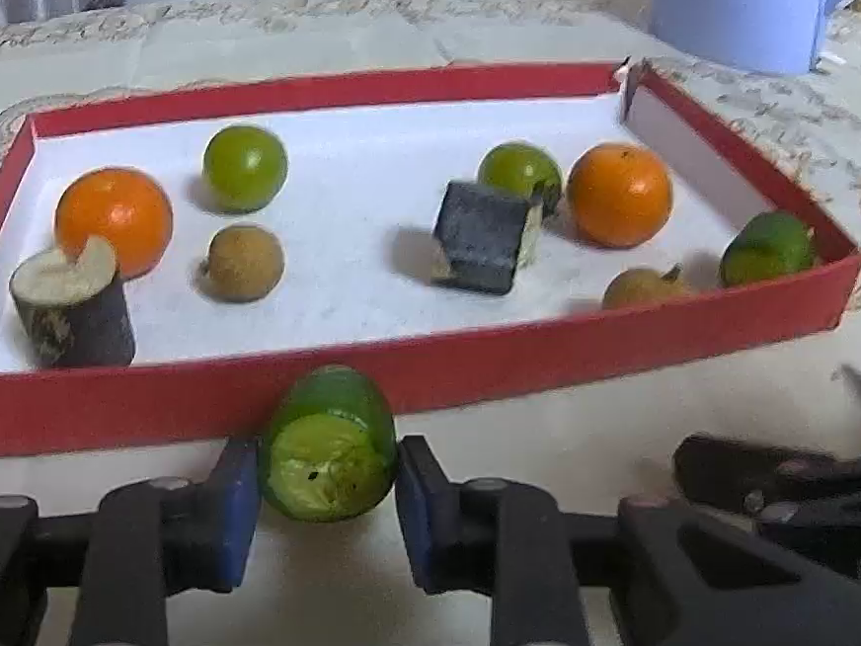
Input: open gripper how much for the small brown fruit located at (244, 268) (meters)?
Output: 0.025 m
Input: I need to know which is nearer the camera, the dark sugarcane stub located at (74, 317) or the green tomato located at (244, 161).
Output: the dark sugarcane stub
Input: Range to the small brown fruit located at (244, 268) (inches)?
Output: 9.4 in
